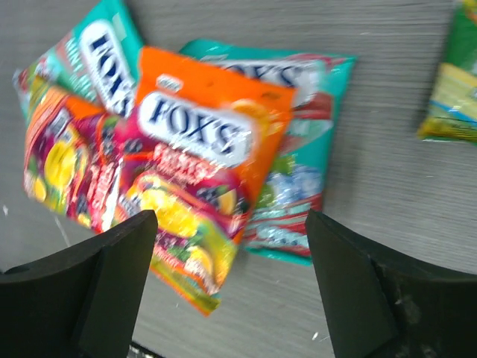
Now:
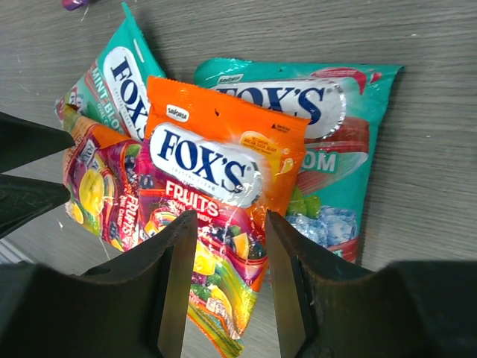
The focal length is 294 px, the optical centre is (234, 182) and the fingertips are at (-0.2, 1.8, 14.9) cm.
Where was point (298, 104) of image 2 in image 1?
[277, 79]
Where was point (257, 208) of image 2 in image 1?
[246, 166]
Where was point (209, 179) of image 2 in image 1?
[199, 142]
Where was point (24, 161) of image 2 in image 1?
out of view
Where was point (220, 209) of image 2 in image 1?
[208, 170]
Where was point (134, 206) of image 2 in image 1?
[107, 180]
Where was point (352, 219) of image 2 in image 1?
[319, 176]
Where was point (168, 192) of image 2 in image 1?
[156, 156]
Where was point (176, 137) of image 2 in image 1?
[168, 104]
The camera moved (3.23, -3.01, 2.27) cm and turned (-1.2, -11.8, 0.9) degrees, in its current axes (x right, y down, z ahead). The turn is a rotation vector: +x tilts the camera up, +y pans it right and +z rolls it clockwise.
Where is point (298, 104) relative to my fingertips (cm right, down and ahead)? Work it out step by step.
In image 1: (277, 79)
Lens distortion: small
Without the rotation = (277, 79) rotated by (1.2, 11.8, -0.9) degrees = (341, 65)
Parallax in x = 341 - 298 = 43 px
Pixels from centre = 341 - 234 = 107 px
Depth = (focal length * move right - pixels from centre * move ahead) / parallax = (294 * 3.23 - 107 * 2.27) / 43 = (949.62 - 242.89) / 43 = 706.73 / 43 = 16.4 cm
Right of the camera = (x - centre x) * depth / focal length = (298 - 234) * 16.4 / 294 = 3.6 cm
Down from the camera = (y - centre y) * depth / focal length = (104 - 182) * 16.4 / 294 = -4.4 cm
Offset = (right, down, depth) - fingertips = (3.6, -4.4, 16.4) - (-0.2, 1.8, 14.9) = (3.8, -6.2, 1.5) cm
If I closed now, would that point be between the fingertips? no
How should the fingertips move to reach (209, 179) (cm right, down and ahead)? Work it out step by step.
In image 1: (199, 142)
Lens distortion: small
Without the rotation = (199, 142) rotated by (1.2, 11.8, -0.9) degrees = (259, 136)
Parallax in x = 259 - 209 = 50 px
Pixels from centre = 259 - 234 = 25 px
Depth = (focal length * move right - pixels from centre * move ahead) / parallax = (294 * 3.23 - 25 * 2.27) / 50 = (949.62 - 56.75) / 50 = 892.87 / 50 = 17.9 cm
Right of the camera = (x - centre x) * depth / focal length = (209 - 234) * 17.9 / 294 = -1.5 cm
Down from the camera = (y - centre y) * depth / focal length = (179 - 182) * 17.9 / 294 = -0.2 cm
Offset = (right, down, depth) - fingertips = (-1.5, -0.2, 17.9) - (-0.2, 1.8, 14.9) = (-1.3, -2.0, 3.0) cm
If I closed now, would that point be between the fingertips? no
